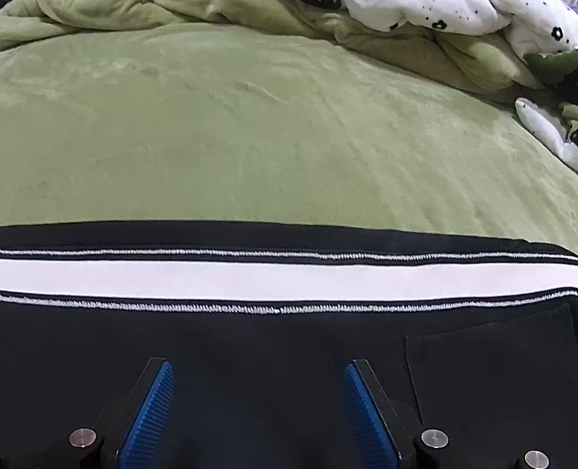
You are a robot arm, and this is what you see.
Please tell me the depth of pixel [445, 135] as seen from the camera. Measure in inches. No need to be exact. Use a full sentence. Answer: Pixel [445, 135] sits 18 inches from the camera.
The bed at [192, 137] to the black pants at [192, 362], how far? Measure in inches. No need to be exact. Use a full sentence. Answer: A string stretched from the bed at [192, 137] to the black pants at [192, 362] would measure 10 inches.
What is the Euclidean distance between pixel [268, 433] and pixel [380, 58]? Measure in inches. No need to be exact. Use a full sentence. Answer: From pixel [268, 433] to pixel [380, 58] it is 25 inches.
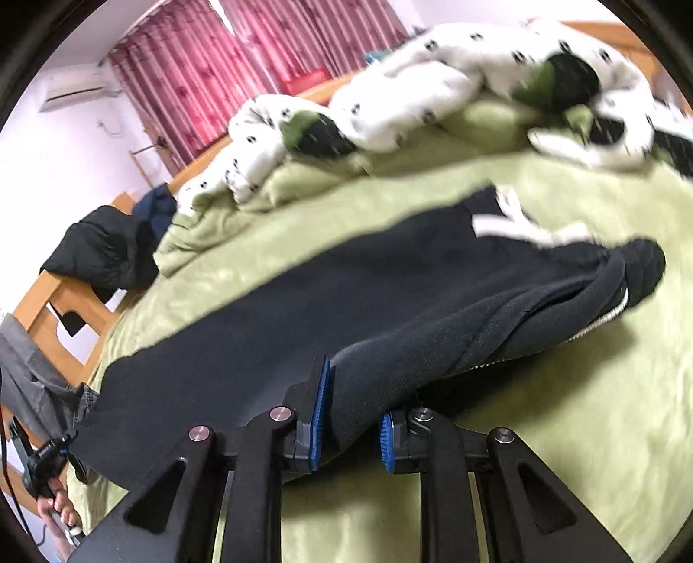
Please tell me the depth of the pants at [390, 295] as seen from the camera. Measure in inches. No need to be exact. Use a full sentence. Answer: The pants at [390, 295] sits 11 inches from the camera.
The white drawstring at [520, 225] to the pants at [390, 295], how far? Measure in inches. No need to be exact. Use a full sentence. Answer: A string stretched from the white drawstring at [520, 225] to the pants at [390, 295] would measure 6 inches.
What is the Euclidean distance between pixel [189, 149] and pixel [261, 434]? Measure in inches. No need to be exact. Use a full sentence. Answer: From pixel [189, 149] to pixel [261, 434] it is 102 inches.
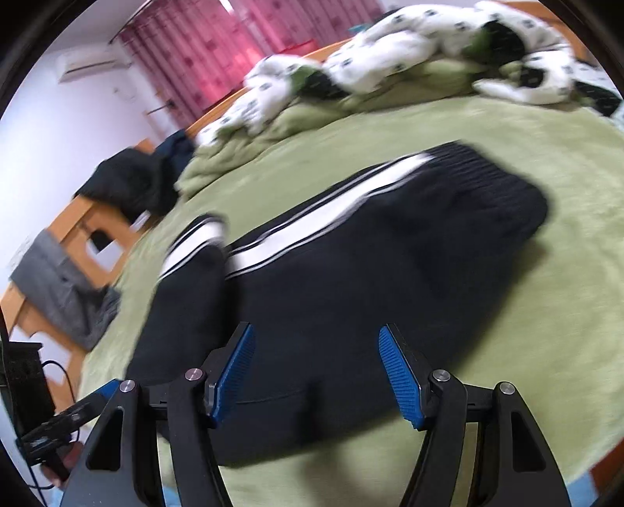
Please tell me the depth of the pants at [371, 265] as seen from the camera. Measure in inches. No need to be exact. Use a full sentence. Answer: The pants at [371, 265] sits 8 inches from the camera.
The pants at [371, 265] to pixel [472, 155], how far? Measure in inches. No need to be exact. Use a full sentence. Answer: A string stretched from the pants at [371, 265] to pixel [472, 155] would measure 6 inches.
What is the Euclidean distance between pixel [330, 299] and pixel [310, 291]? Measure in inches. No need to be exact. Use a full sentence. Answer: From pixel [330, 299] to pixel [310, 291] it is 1 inch.
